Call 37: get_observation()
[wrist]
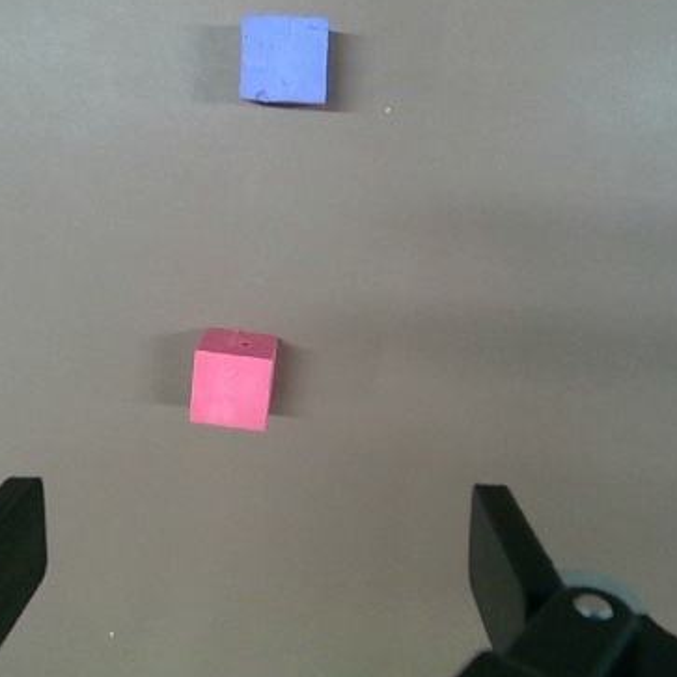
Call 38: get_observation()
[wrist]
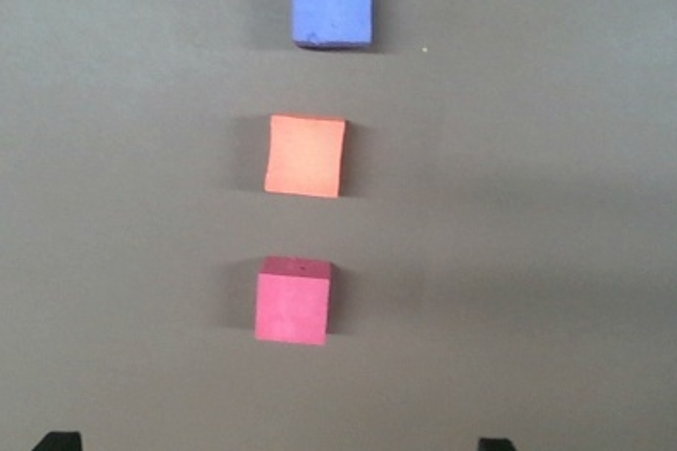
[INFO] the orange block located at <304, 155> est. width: 5.9 cm
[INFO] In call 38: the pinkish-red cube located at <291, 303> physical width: 6.2 cm
